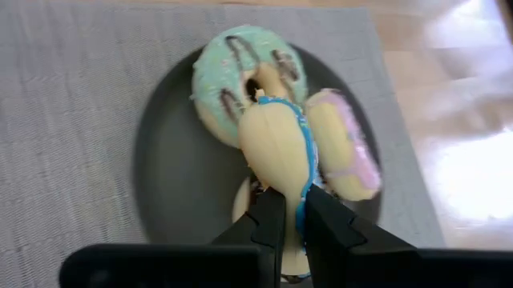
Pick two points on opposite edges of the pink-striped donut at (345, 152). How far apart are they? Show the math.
Physical span ≈ 7.7 cm
Edge pixels: (324, 89), (360, 200)
Span in pixels = √((360 - 324)² + (200 - 89)²) = 117 px
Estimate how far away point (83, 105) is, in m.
0.156
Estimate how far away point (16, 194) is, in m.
0.135
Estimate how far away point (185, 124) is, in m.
0.173
